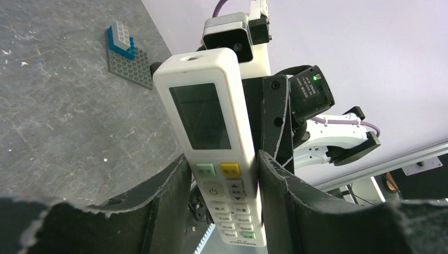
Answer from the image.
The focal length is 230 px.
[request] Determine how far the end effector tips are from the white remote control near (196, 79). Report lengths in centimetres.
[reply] 7.0
